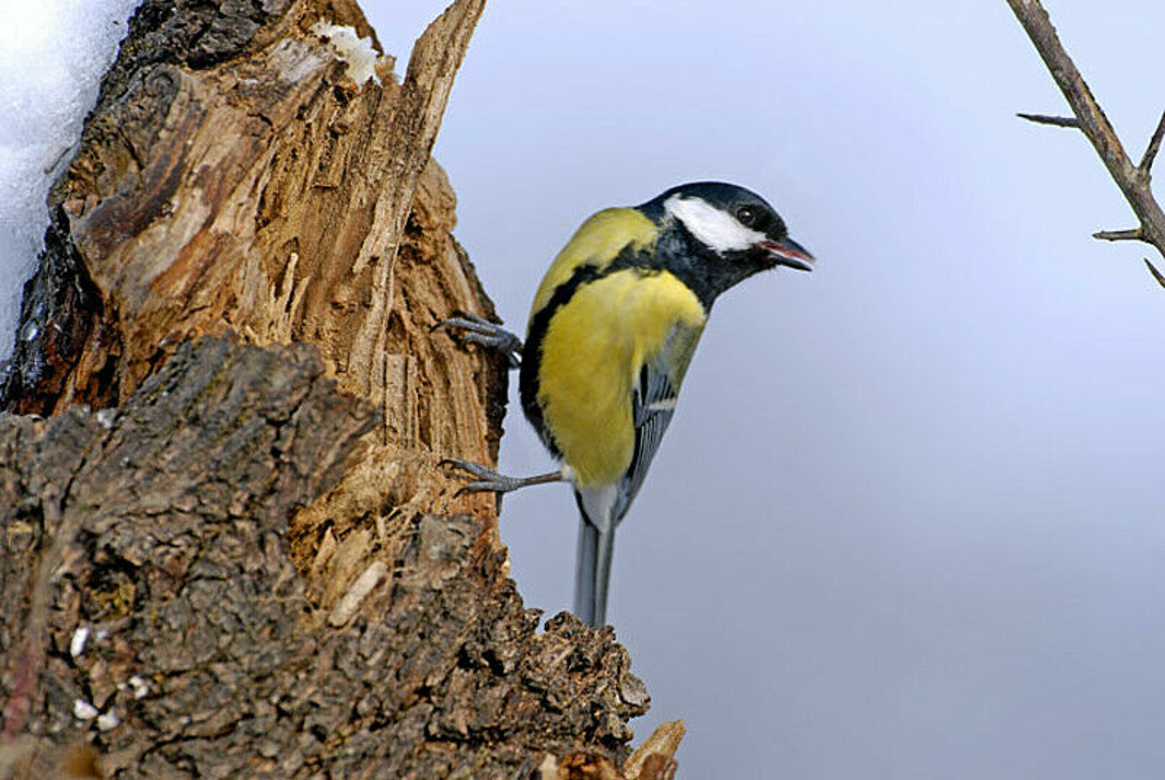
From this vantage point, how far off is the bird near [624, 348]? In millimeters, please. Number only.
436
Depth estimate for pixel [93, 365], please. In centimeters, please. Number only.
35.2
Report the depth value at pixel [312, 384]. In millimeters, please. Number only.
331
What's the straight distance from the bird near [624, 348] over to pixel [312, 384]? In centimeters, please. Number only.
12.2
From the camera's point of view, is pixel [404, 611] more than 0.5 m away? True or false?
false
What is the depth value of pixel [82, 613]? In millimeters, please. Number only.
309
